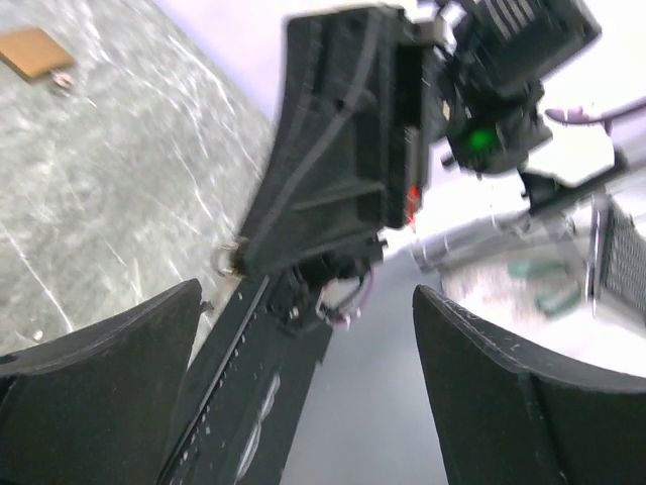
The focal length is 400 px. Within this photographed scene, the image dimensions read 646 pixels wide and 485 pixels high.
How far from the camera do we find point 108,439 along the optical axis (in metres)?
0.09

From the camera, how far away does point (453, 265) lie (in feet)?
2.82

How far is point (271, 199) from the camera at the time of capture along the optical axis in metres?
0.16

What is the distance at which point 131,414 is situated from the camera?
3.80 inches

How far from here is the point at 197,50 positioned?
0.67 metres

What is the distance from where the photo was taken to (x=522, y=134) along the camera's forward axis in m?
0.27

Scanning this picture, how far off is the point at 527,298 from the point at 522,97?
0.69m

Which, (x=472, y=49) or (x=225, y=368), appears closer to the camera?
(x=472, y=49)

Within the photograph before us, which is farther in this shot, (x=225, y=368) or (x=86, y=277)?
(x=225, y=368)

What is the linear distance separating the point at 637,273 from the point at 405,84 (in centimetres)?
70.8

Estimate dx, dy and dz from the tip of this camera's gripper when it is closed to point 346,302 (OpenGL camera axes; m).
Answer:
(0.045, -0.072, -0.469)

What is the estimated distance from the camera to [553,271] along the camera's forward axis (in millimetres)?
778

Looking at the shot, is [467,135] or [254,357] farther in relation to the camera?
[254,357]

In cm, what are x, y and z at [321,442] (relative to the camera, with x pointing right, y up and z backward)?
(0.0, -25.0, -49.9)

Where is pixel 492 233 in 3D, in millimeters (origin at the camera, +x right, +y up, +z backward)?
(334, 22, -773)

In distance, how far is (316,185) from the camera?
0.17 meters

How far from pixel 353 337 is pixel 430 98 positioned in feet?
1.64

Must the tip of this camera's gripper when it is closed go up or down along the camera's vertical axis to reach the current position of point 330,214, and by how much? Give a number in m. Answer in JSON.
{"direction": "up", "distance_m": 0.031}

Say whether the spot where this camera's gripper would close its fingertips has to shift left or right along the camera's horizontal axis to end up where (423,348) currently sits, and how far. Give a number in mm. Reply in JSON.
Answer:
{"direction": "right", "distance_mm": 40}

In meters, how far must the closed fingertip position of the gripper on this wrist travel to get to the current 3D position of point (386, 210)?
0.06

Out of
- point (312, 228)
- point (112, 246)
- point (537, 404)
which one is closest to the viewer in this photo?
point (537, 404)

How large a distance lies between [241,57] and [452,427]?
74.9cm

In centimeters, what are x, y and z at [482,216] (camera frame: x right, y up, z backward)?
(20.0, 3.5, -48.8)

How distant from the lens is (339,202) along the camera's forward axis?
7.15 inches

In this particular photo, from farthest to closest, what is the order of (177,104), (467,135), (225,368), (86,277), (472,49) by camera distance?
(177,104) > (225,368) > (86,277) > (467,135) > (472,49)

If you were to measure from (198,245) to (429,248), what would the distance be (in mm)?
513

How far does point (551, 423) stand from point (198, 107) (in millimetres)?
642
